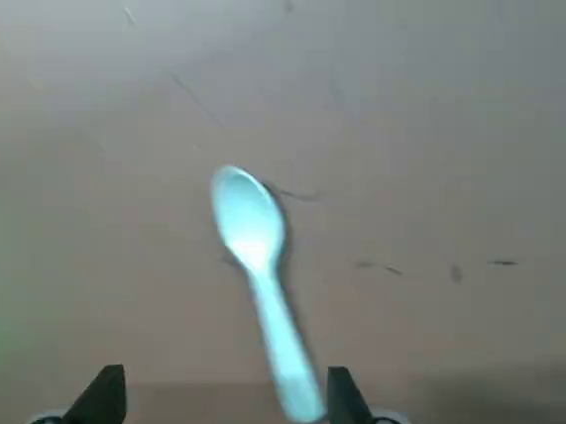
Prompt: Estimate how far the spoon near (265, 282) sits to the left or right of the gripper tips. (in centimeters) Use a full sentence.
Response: The left-right offset of the spoon near (265, 282) with respect to the end effector is 1.7 cm right.

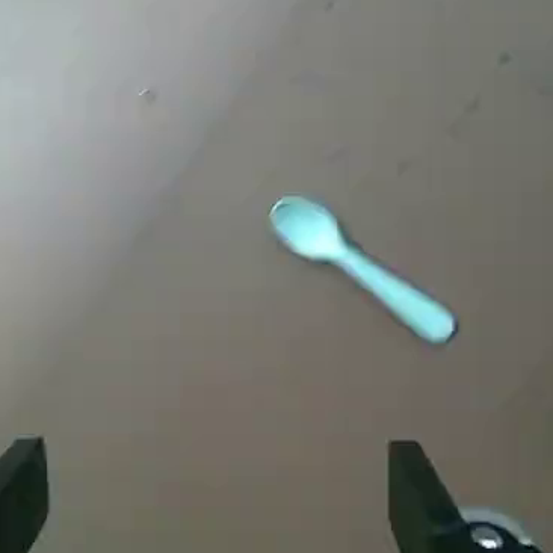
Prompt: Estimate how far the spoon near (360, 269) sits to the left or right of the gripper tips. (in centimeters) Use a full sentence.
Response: The left-right offset of the spoon near (360, 269) with respect to the end effector is 8.4 cm right.

